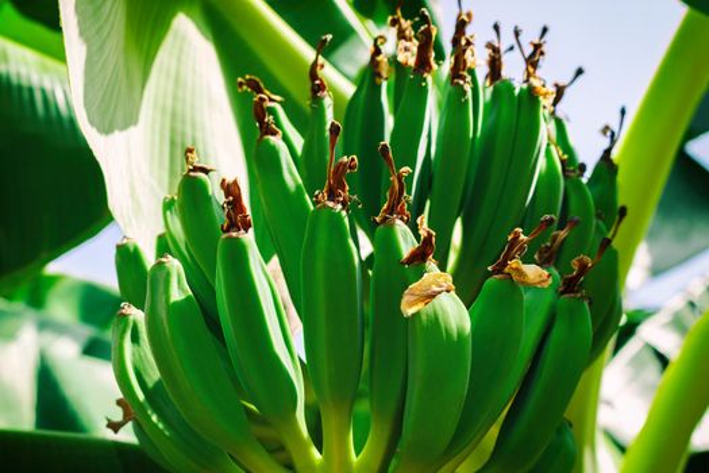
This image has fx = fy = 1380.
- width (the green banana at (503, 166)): 4 cm.
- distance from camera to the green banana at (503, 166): 83 cm.
